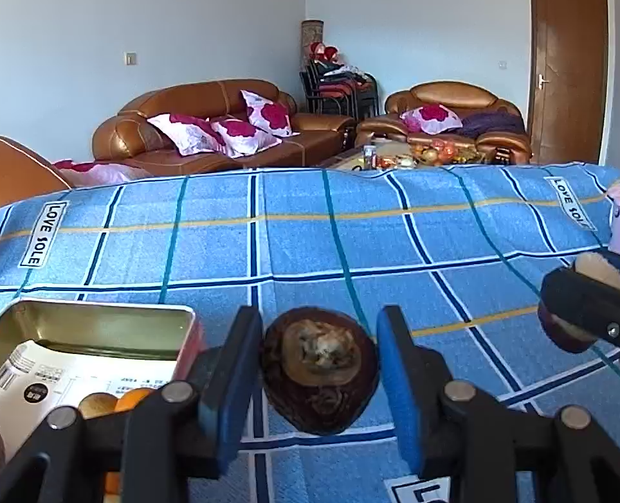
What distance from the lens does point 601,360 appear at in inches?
8.42

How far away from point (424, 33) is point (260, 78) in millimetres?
1832

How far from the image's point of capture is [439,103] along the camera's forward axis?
341.3 centimetres

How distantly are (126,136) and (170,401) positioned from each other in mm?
2446

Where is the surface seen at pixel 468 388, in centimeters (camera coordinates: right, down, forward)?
(3.5, 3.2, 8.0)

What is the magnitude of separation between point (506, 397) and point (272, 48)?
4129 mm

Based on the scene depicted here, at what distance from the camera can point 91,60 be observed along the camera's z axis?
206.0cm

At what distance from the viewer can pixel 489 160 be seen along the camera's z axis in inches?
106.98

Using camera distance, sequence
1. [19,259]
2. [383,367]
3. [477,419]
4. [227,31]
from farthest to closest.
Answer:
[227,31] → [19,259] → [383,367] → [477,419]

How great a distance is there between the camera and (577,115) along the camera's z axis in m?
3.27

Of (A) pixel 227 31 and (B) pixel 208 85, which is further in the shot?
(A) pixel 227 31

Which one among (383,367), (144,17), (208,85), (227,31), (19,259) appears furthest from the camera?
(227,31)

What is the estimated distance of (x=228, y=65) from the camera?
10.523ft

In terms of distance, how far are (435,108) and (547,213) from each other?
3.23m

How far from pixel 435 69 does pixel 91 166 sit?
11.733 feet

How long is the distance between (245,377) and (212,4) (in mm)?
3568

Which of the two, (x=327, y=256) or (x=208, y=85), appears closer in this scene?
(x=327, y=256)

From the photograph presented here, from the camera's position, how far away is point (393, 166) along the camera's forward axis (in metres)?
1.86

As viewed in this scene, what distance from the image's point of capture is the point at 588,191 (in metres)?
0.43

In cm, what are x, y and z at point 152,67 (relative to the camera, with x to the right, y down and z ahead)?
(-118.5, -134.3, 251.6)

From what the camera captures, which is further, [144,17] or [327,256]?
[144,17]

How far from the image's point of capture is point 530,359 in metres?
0.23

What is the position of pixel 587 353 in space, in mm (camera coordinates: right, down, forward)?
(197, 78, 224)
